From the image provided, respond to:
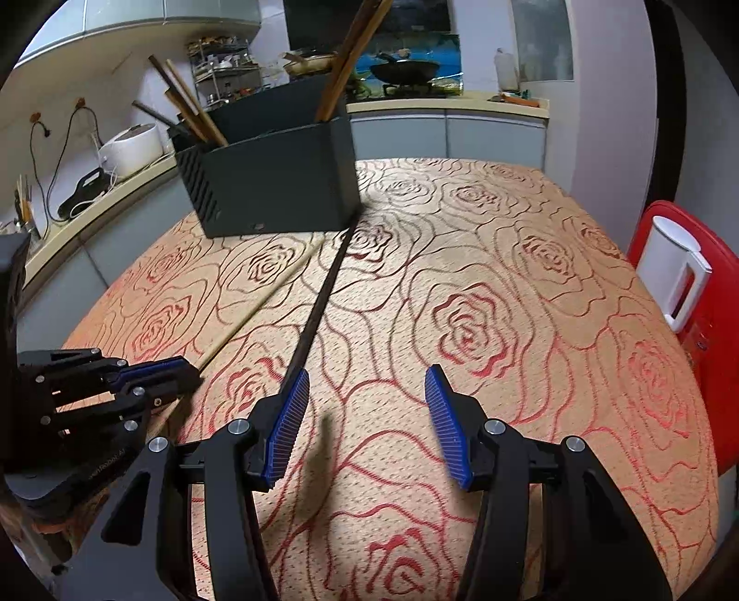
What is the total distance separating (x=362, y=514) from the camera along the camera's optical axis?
99 millimetres

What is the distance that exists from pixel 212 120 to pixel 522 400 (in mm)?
400

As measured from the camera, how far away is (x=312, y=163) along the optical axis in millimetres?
238

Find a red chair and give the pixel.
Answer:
(711, 333)

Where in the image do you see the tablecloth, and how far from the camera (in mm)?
[508, 276], 203 mm

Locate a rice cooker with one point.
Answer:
[131,151]

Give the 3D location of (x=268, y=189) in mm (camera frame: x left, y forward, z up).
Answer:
(102, 267, 118)

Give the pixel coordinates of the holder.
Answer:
[277,181]

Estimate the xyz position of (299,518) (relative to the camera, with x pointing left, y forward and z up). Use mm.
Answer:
(31, 98, -96)

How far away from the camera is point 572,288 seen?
18.4cm

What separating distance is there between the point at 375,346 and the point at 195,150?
291 millimetres

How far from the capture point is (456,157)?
92.9 centimetres

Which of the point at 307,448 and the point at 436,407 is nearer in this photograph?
the point at 436,407

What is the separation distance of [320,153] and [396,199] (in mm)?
130

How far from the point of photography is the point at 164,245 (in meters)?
0.35

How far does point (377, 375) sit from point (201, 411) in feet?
0.36

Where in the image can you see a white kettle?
[669,273]

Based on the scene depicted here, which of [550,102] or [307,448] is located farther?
[550,102]

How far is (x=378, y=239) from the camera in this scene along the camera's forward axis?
0.866 ft

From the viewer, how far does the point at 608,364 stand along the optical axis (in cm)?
12.9

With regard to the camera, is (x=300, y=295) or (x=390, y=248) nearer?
(x=300, y=295)

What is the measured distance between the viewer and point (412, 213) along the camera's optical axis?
297 mm
